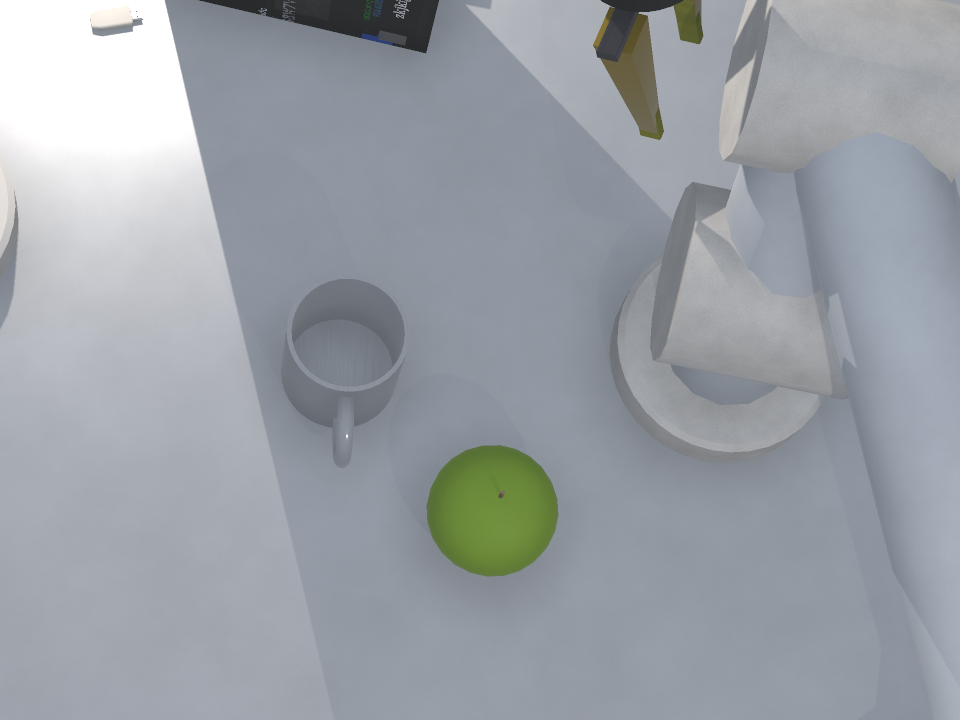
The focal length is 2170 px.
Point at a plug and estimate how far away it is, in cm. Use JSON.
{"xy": [114, 18], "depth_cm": 144.0}
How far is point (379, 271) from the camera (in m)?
1.418
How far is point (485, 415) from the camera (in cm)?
139.9
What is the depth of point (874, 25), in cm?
114.4
